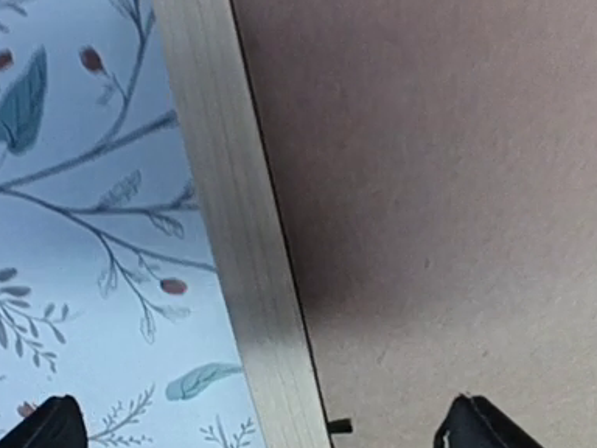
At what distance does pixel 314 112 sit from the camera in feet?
0.411

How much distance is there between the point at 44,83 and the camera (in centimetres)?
14.1

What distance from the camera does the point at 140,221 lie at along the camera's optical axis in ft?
0.497

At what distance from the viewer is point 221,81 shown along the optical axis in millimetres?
118

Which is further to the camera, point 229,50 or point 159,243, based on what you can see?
point 159,243

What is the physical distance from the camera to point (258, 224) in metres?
0.126

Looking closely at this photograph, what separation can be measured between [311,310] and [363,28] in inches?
2.84

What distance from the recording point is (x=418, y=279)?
136mm

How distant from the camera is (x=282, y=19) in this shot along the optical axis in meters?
0.120

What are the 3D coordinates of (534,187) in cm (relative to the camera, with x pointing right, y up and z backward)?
(6.2, 0.8, -13.1)

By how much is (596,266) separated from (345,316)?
0.242 ft

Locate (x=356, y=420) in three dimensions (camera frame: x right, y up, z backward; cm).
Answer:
(1.7, -5.7, -14.7)

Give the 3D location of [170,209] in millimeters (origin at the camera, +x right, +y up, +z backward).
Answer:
(-37, 4, -151)

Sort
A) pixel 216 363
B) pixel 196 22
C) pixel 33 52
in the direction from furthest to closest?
pixel 216 363 > pixel 33 52 > pixel 196 22

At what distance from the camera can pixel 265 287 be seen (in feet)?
0.427

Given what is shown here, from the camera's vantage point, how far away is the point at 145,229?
15.2 cm

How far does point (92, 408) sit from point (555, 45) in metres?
0.183

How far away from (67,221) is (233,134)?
6.7 cm

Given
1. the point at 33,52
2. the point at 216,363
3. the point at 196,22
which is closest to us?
the point at 196,22

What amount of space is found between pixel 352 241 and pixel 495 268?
0.132 feet

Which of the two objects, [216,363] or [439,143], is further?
[216,363]

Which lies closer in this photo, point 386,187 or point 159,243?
point 386,187

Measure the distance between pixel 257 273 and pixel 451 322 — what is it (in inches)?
2.16
